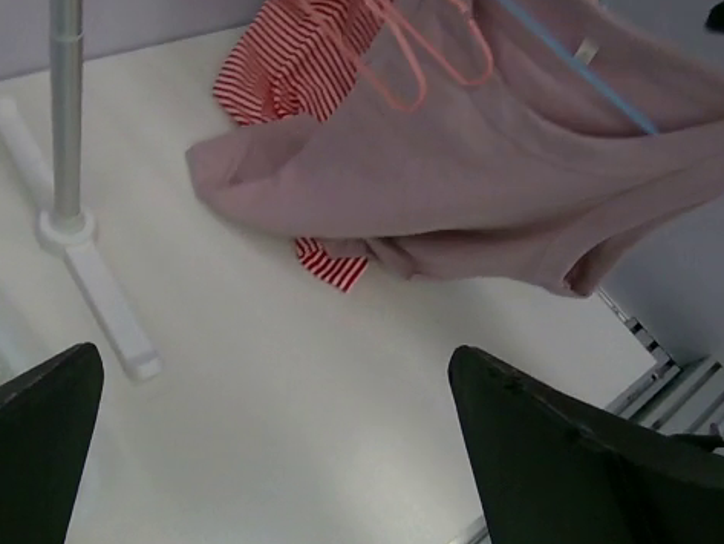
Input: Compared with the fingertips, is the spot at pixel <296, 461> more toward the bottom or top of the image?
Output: The spot at pixel <296, 461> is closer to the bottom edge than the fingertips.
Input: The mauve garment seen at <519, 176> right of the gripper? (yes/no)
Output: Yes
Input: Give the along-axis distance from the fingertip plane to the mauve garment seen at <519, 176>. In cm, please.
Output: About 27.7 cm, forward only.
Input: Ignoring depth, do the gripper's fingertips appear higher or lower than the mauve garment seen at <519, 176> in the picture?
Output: In the picture, the gripper's fingertips appear lower than the mauve garment seen at <519, 176>.
